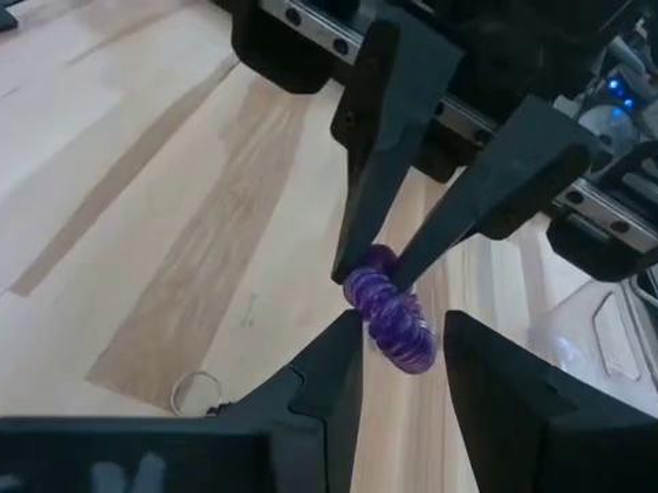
Is point (499, 199) farther from the camera than point (69, 288), or is it the other way around? Tell me briefly. Point (69, 288), I'd say.
Distance of point (32, 412) from camera < 15 centimetres? Reply YES or NO. NO.
Find the real distance, not the image one, between point (528, 438) and point (69, 288). Tell me briefly. Around 23.7 centimetres, point to point.
